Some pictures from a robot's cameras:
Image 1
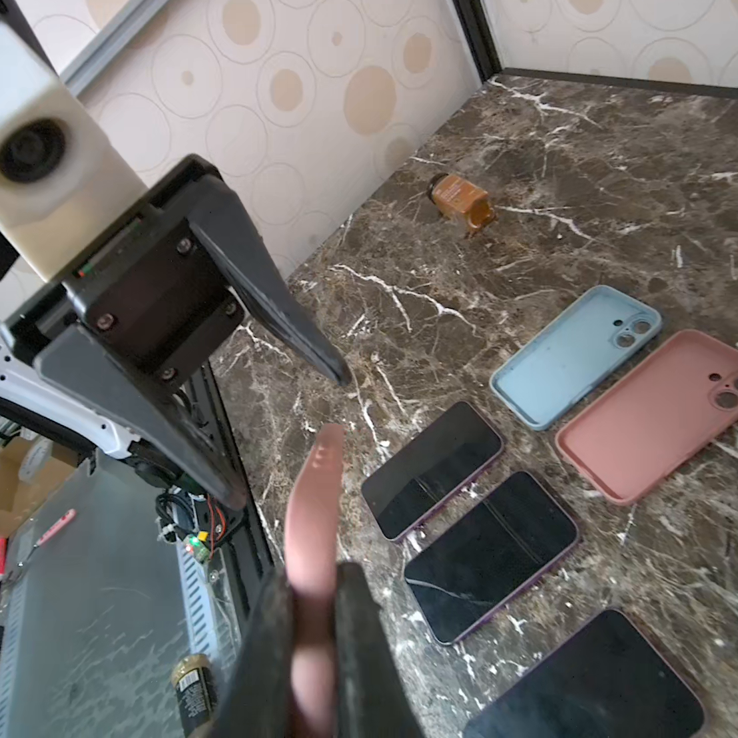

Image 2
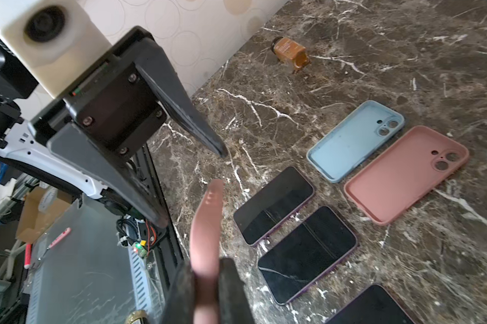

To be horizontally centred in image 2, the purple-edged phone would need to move left.
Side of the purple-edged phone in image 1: right.
